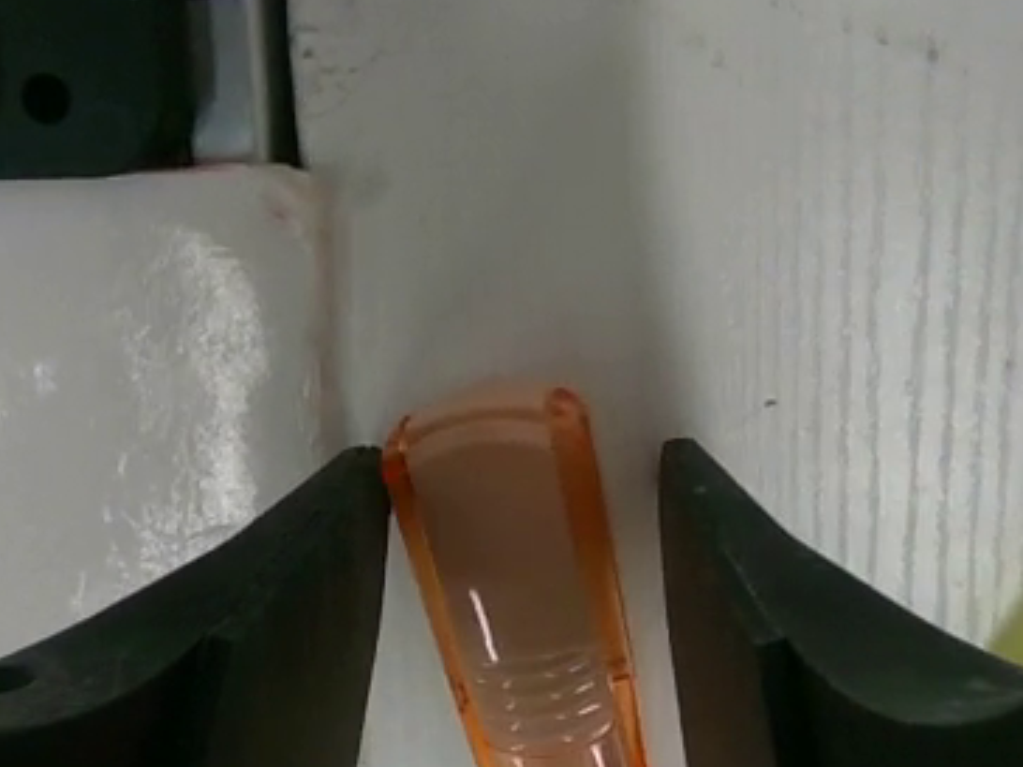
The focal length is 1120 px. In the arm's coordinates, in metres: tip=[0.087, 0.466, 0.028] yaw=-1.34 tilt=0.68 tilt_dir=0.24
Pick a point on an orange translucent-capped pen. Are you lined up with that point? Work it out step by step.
Orange translucent-capped pen: at (490, 470)
Spot straight below the gripper: (523, 466)
Gap right in the image ≈ -0.004 m
Gap up in the image ≈ 0.001 m
Image right, in the arm's axes = (cos(yaw), sin(yaw)) = (cos(-1.34), sin(-1.34)) = (0.229, -0.973)
Image up, in the arm's axes = (-sin(yaw), cos(yaw)) = (0.973, 0.229)
Move = gap right × image right + gap up × image up = -0.004 × (0.229, -0.973) + 0.001 × (0.973, 0.229) = (0.000, 0.004) m
Goal = tip + move = (0.087, 0.466) + (0.000, 0.004) = (0.087, 0.470) m
Length of the move = √(0.000² + 0.004²) = 0.004 m
Lined up (within 0.02 m)? 0.004 < 0.02, so yes
